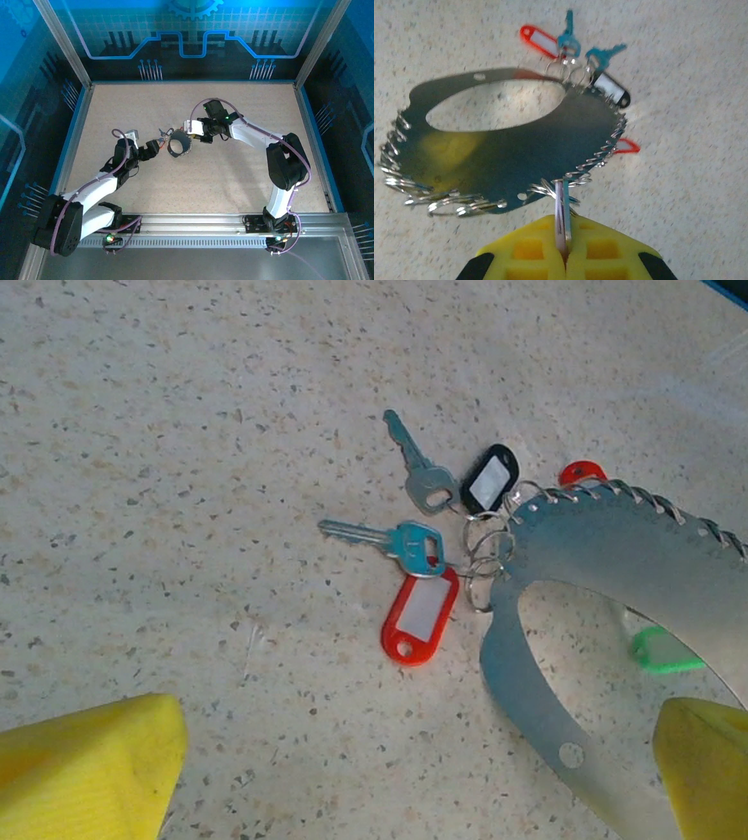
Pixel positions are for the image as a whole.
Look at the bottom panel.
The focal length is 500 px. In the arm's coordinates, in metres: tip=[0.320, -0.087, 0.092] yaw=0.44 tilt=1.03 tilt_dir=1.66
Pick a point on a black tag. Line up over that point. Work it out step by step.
Black tag: at (489, 477)
Spot straight below the gripper: (290, 748)
Gap right in the image ≈ 0.082 m
Gap up in the image ≈ 0.124 m
Image right, in the arm's axes = (cos(yaw), sin(yaw)) = (cos(0.44), sin(0.44)) = (0.905, 0.426)
Image up, in the arm's axes = (-sin(yaw), cos(yaw)) = (-0.426, 0.905)
Move = gap right * image right + gap up * image up = 0.082 * (0.905, 0.426) + 0.124 * (-0.426, 0.905) = (0.021, 0.147) m
Target = tip + move = (0.320, -0.087) + (0.021, 0.147) = (0.341, 0.060) m
Length of the move = sqrt(0.021^2 + 0.147^2) = 0.148 m
Lined up to begin with (within 0.02 m)? 0.148 >= 0.02, so no
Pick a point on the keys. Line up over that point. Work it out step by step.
Keys: at (418, 544)
Spot straight below the gripper: (290, 748)
Gap right in the image ≈ 0.043 m
Gap up in the image ≈ 0.079 m
Image right, in the arm's axes = (cos(yaw), sin(yaw)) = (cos(0.44), sin(0.44)) = (0.905, 0.426)
Image up, in the arm's axes = (-sin(yaw), cos(yaw)) = (-0.426, 0.905)
Move = gap right * image right + gap up * image up = 0.043 * (0.905, 0.426) + 0.079 * (-0.426, 0.905) = (0.005, 0.090) m
Target = tip + move = (0.320, -0.087) + (0.005, 0.090) = (0.325, 0.003) m
Length of the move = sqrt(0.005^2 + 0.090^2) = 0.090 m
Lined up to begin with (within 0.02 m)? 0.090 >= 0.02, so no
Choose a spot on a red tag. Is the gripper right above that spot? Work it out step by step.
Red tag: at (419, 617)
Spot straight below the gripper: (290, 748)
Gap right in the image ≈ 0.045 m
Gap up in the image ≈ 0.049 m
Image right, in the arm's axes = (cos(yaw), sin(yaw)) = (cos(0.44), sin(0.44)) = (0.905, 0.426)
Image up, in the arm's axes = (-sin(yaw), cos(yaw)) = (-0.426, 0.905)
Move = gap right * image right + gap up * image up = 0.045 * (0.905, 0.426) + 0.049 * (-0.426, 0.905) = (0.020, 0.064) m
Target = tip + move = (0.320, -0.087) + (0.020, 0.064) = (0.340, -0.023) m
Length of the move = sqrt(0.020^2 + 0.064^2) = 0.067 m
Lined up (within 0.02 m)? 0.067 >= 0.02, so no
